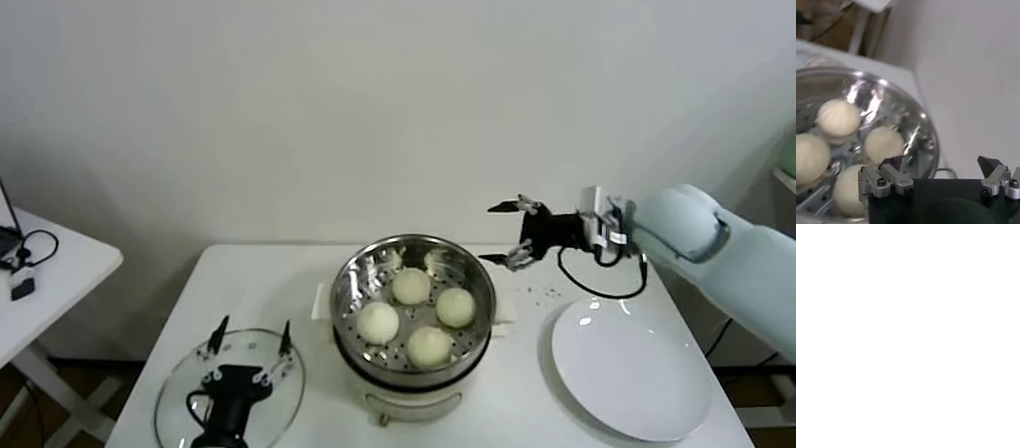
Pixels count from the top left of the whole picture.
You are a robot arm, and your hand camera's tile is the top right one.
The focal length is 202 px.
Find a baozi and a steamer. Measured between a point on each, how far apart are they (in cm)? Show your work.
Baozi: at (839, 117), depth ≈ 36.6 cm
Steamer: at (917, 115), depth ≈ 43.0 cm
Gap across the image ≈ 13.8 cm
Depth gap = 43.0 − 36.6 = 6.4 cm
Distance = √(gap across the image² + depth gap²) = √(13.8² + 6.4²) = 15.2 cm
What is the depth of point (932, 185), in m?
0.16
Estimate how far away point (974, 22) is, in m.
0.66
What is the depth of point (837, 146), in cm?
35.8
